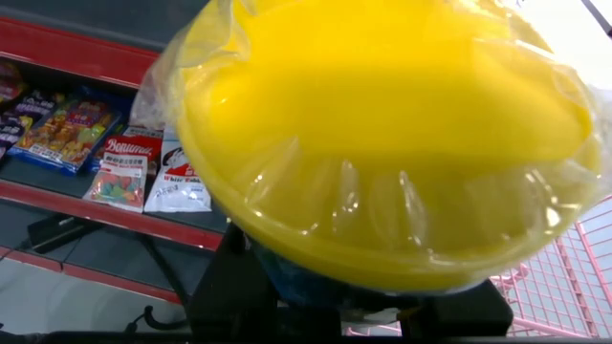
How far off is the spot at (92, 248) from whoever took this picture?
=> Depth: 1.003 m.
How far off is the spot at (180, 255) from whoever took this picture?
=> Depth: 1.016 m.
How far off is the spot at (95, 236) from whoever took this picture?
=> Depth: 1.023 m.
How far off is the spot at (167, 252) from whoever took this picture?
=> Depth: 1.018 m.
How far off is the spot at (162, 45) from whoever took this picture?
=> Depth: 0.317 m.
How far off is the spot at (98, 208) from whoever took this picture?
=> Depth: 0.669 m.
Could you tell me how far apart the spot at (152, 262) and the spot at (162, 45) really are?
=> About 0.864 m apart.
